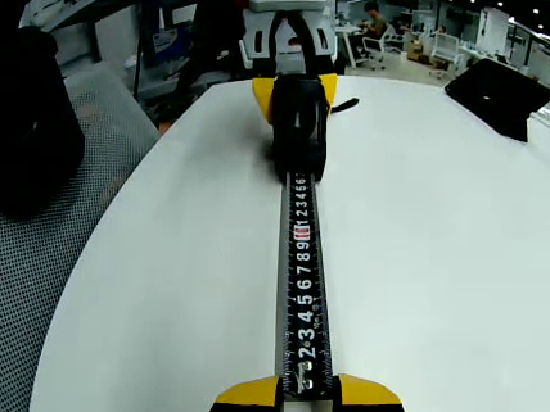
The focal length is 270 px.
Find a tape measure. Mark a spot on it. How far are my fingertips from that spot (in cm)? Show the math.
Where the fingertips would meet: at (316, 366), depth ≈ 12.5 cm
Tape measure: at (307, 343), depth ≈ 12.5 cm
Ahead = object depth − fingertip depth = 12.5 − 12.5 = 0.0 cm
Right of the fingertips ≈ -0.4 cm
Down from the fingertips ≈ -1.3 cm
Distance = √(ahead² + right² + down²) = √(0.0² + (-0.4)² + (-1.3)²) = 1.4 cm
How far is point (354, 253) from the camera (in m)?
0.184
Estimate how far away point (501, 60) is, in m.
2.964
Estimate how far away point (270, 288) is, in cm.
16.5
